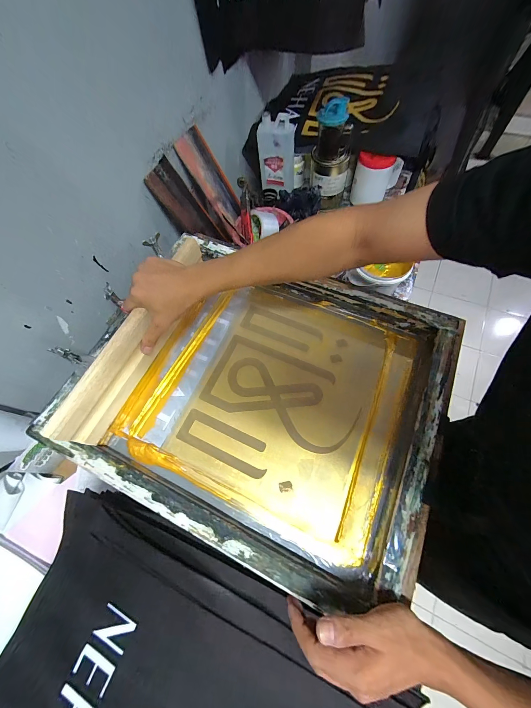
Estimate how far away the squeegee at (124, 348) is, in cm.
41.4
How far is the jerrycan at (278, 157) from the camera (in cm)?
77.5
